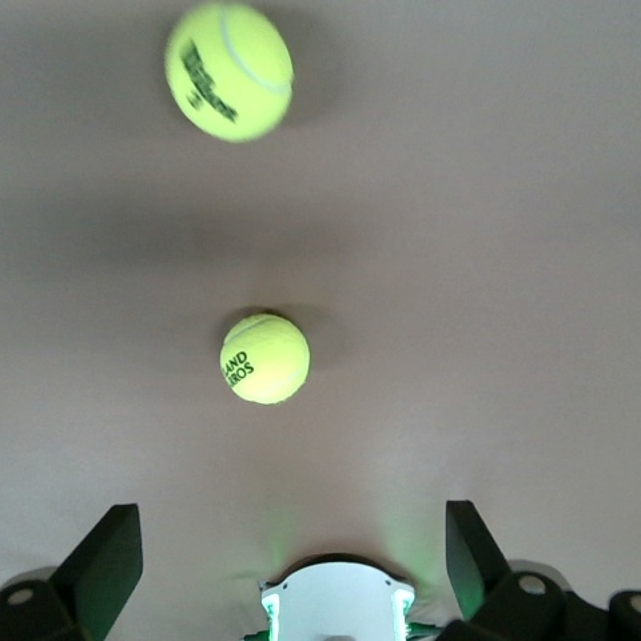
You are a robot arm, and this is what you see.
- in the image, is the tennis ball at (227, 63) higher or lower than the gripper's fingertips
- higher
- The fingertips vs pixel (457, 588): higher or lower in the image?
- higher
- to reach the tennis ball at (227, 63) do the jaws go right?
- no
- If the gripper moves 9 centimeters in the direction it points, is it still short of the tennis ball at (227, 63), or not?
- yes
